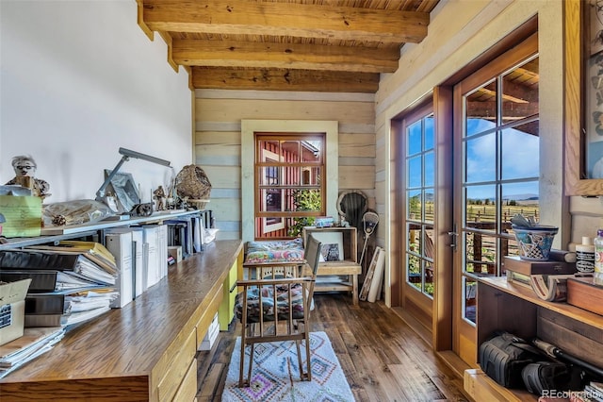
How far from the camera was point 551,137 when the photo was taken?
1.24 meters

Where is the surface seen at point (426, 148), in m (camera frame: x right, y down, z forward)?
(1.14, -0.48, 2.62)

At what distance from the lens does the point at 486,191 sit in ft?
6.16

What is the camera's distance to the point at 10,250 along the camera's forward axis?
90cm

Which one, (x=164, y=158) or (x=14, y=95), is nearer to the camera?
(x=14, y=95)

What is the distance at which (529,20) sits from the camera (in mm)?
1369

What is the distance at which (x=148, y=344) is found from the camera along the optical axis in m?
0.85

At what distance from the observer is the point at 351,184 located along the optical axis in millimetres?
3578

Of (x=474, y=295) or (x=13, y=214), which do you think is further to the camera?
(x=474, y=295)

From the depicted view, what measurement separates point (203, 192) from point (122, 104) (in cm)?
93

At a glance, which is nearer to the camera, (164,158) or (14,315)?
(14,315)

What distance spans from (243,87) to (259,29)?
47.7 inches

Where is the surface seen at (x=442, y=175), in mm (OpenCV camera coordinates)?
(1075, -198, 2188)

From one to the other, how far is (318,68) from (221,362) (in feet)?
9.32

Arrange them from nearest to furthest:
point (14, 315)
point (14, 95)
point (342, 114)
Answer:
point (14, 315) → point (14, 95) → point (342, 114)

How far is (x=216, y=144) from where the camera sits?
3500 mm

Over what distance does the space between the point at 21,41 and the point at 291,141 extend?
2.66 m

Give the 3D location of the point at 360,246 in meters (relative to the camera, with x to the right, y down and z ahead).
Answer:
(0.74, 0.57, 3.58)

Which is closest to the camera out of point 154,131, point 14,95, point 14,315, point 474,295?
point 14,315

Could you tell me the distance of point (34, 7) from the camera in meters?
1.19

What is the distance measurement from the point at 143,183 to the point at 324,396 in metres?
1.94

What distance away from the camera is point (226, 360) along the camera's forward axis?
213cm

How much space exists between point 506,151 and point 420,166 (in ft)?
3.36
